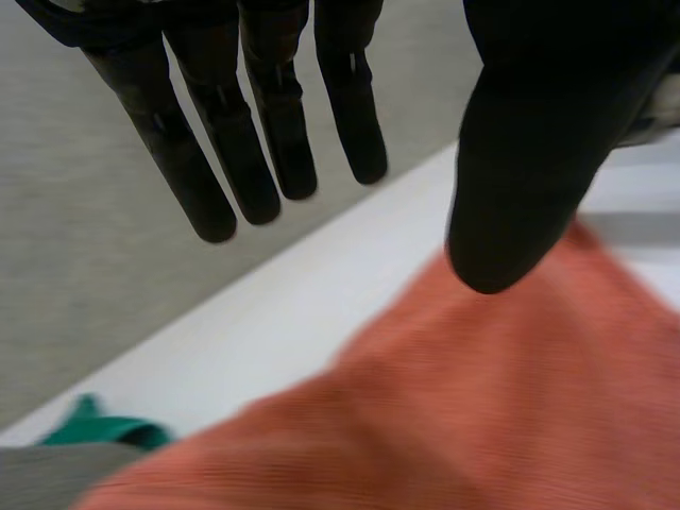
### Range to pixel (21, 307)? In centimetres, please. A rough figure will do.
58

### depth of pixel (118, 201)
In centimetres, please. A rough figure will do.
63

### Given 100 cm, is pixel (366, 227) nearer the camera than that? Reply YES or NO.
YES

### How much greater is the camera distance to pixel (320, 167) than to pixel (194, 285)? In centimetres, please. A rough figure will do.
11

### Work out how far pixel (194, 285) is from pixel (320, 167). In centimetres, please. A rough figure will do.
32

